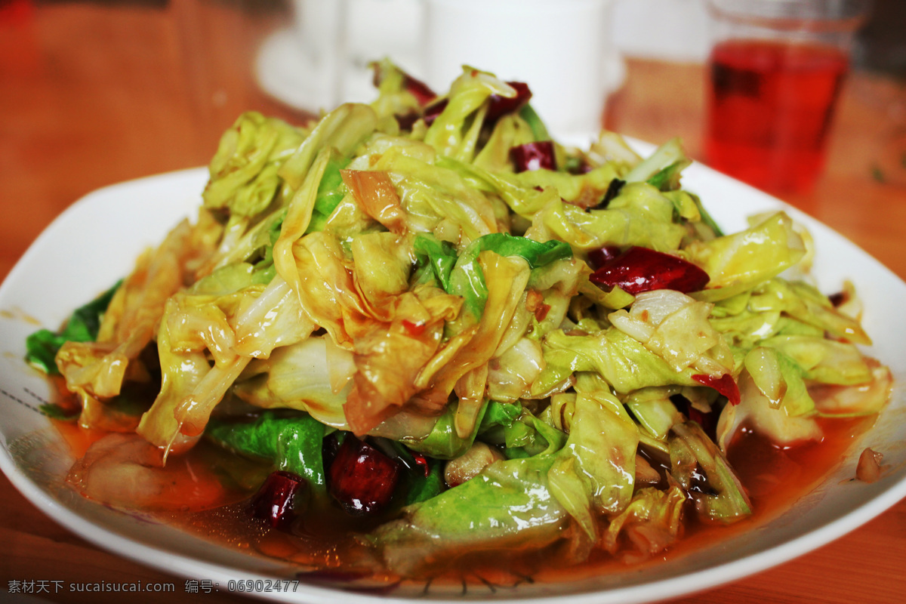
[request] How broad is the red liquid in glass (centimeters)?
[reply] Approximately 6.1 cm.
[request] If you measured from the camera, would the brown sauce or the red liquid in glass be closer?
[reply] The brown sauce.
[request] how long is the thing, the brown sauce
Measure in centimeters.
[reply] Approximately 16.8 cm.
